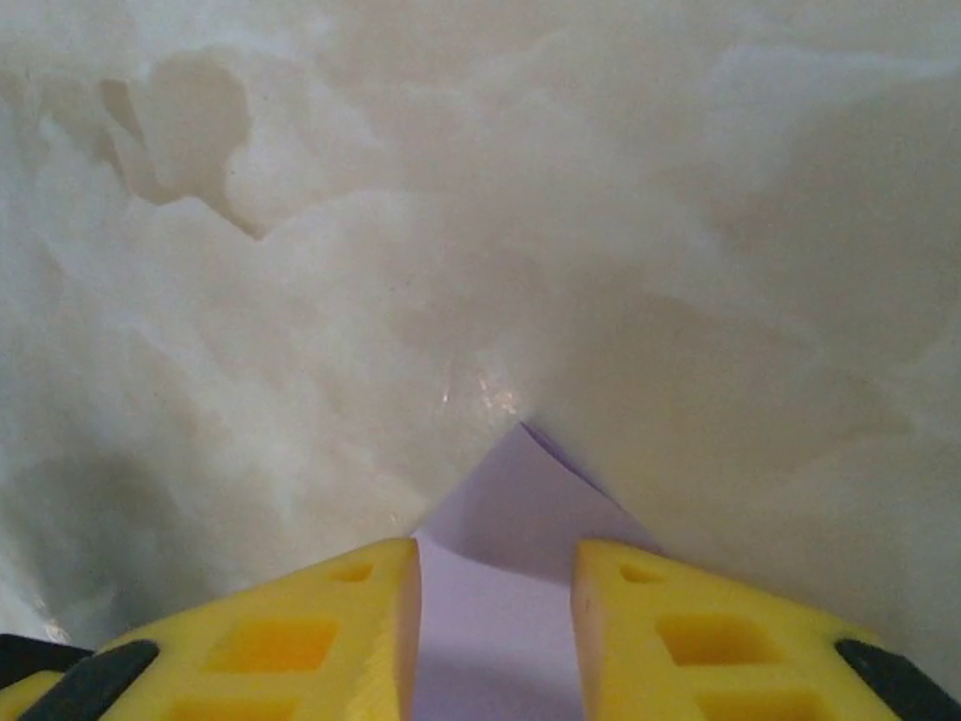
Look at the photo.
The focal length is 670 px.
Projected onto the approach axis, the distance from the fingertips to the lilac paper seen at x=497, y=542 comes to 0.7 cm.
